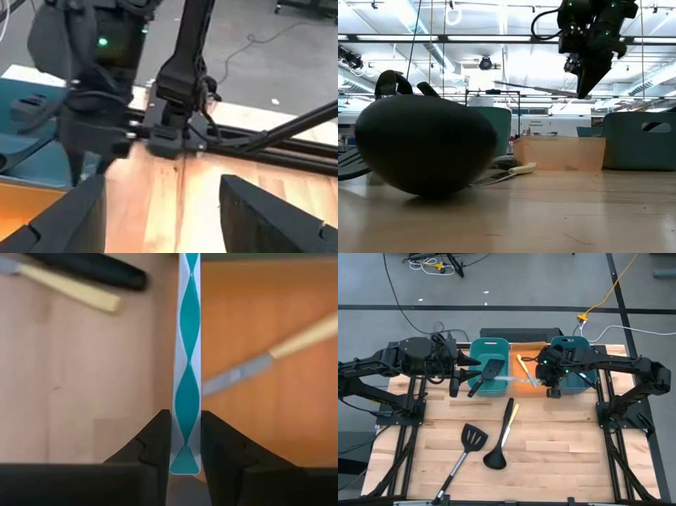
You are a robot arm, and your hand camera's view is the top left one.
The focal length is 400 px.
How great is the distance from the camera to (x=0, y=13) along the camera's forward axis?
121.47 inches

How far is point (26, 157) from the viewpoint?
629 millimetres

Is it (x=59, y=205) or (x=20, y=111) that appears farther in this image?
(x=20, y=111)

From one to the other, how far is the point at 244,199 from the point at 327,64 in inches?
133.98

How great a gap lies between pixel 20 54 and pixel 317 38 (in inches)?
98.98

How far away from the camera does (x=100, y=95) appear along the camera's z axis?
0.38 metres

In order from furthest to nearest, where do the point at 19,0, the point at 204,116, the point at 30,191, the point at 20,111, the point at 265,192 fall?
the point at 19,0
the point at 204,116
the point at 30,191
the point at 20,111
the point at 265,192

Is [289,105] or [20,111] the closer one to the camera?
[20,111]

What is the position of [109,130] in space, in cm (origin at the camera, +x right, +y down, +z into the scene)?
(-6.1, 0.4, 39.7)

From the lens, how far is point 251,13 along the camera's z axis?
12.661 ft

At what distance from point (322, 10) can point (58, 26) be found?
4.08m

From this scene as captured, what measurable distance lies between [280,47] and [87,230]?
11.374 feet

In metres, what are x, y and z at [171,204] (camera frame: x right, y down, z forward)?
(0.001, 0.129, 0.655)

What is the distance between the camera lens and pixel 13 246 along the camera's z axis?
0.07m

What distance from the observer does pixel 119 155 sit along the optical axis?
0.42m

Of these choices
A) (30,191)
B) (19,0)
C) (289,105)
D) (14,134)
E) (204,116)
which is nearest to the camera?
(30,191)

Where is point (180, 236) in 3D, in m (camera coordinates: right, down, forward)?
(0.016, 0.168, 0.607)

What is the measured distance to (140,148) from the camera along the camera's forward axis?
75.1cm

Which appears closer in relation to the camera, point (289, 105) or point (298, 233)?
point (298, 233)

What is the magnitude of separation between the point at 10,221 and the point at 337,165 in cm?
60.0

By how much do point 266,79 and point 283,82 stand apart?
4.74 inches

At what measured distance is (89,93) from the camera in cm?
37.8

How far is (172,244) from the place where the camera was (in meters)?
0.59
